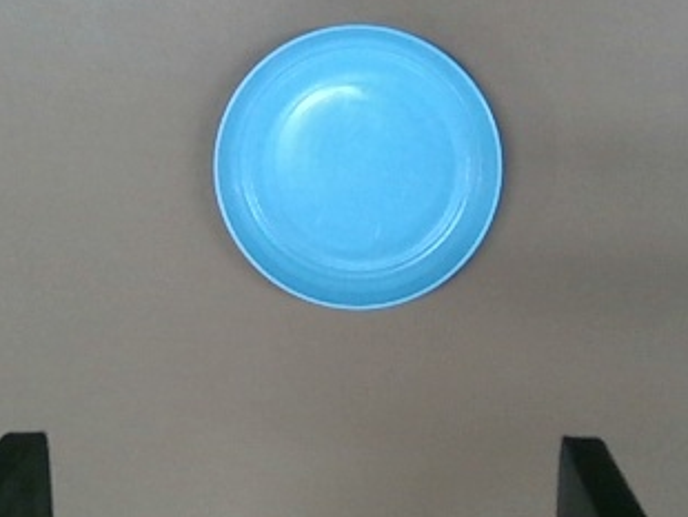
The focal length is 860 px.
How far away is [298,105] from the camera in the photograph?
23.77 inches

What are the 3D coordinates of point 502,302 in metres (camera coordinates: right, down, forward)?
(0.117, 0.031, 0.640)

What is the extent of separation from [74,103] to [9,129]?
0.169 ft

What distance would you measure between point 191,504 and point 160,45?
34.9 cm

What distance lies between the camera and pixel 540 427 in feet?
2.17

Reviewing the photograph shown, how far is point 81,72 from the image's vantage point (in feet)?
1.99

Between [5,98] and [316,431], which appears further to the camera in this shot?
[316,431]

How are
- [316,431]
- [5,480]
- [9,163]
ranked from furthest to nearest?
[316,431]
[9,163]
[5,480]

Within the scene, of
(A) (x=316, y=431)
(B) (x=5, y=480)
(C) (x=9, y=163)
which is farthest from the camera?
(A) (x=316, y=431)

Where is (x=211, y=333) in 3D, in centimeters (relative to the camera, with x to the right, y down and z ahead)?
(-9.8, 5.4, 65.1)

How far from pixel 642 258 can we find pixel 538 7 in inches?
7.81

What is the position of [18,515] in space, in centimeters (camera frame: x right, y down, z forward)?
(-5.2, 4.1, 14.4)

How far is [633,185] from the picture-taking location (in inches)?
24.27

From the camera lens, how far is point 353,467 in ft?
2.21

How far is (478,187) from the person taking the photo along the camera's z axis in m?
0.60

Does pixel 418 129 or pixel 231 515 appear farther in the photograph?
pixel 231 515

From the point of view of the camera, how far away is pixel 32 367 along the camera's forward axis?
66.1 centimetres

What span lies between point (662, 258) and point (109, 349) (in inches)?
16.31

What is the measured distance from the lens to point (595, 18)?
58.8 cm

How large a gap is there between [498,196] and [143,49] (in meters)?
0.27

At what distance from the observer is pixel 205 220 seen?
63.0 centimetres

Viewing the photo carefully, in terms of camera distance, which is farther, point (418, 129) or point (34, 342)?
point (34, 342)

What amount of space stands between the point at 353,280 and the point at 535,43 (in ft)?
0.70
